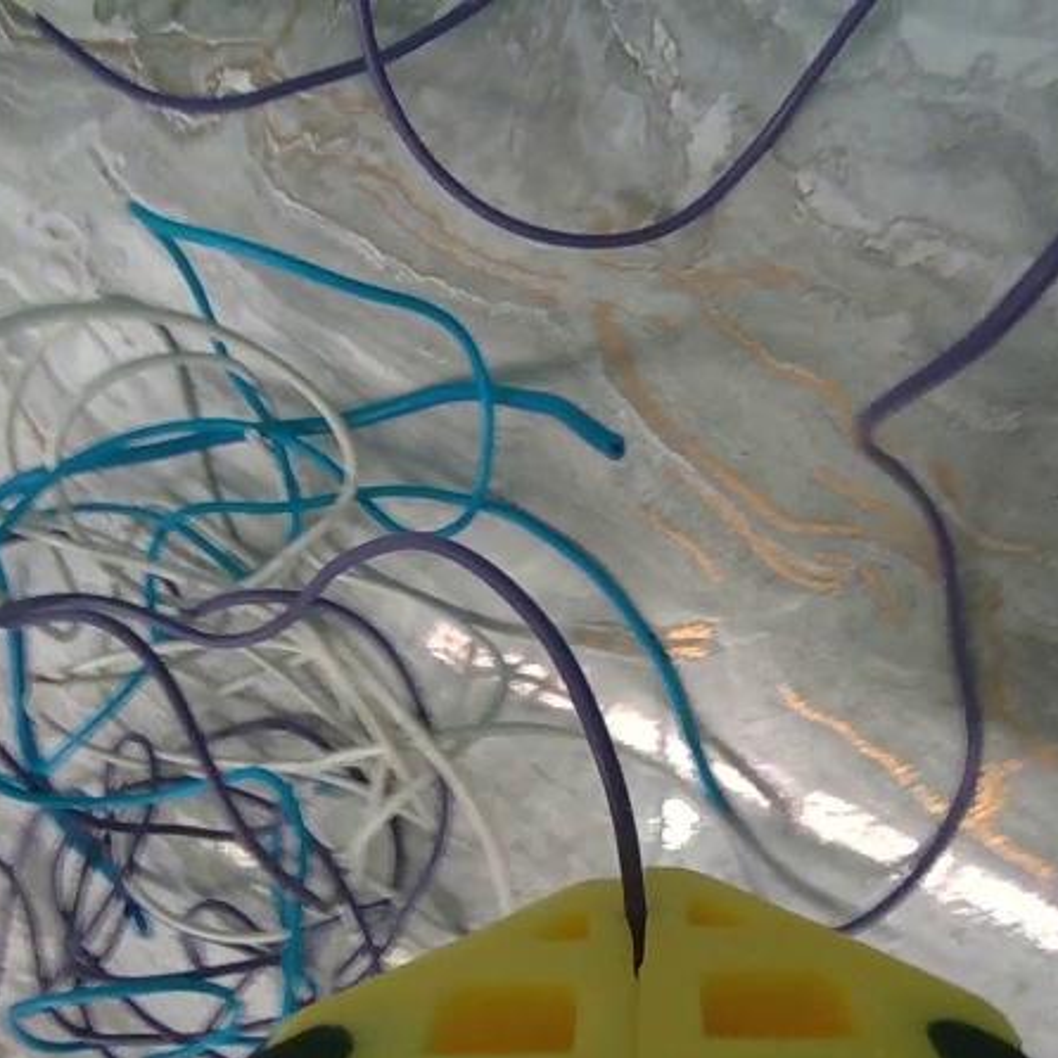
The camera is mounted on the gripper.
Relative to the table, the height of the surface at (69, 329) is 0.0 centimeters.
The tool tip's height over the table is 4.7 centimeters.
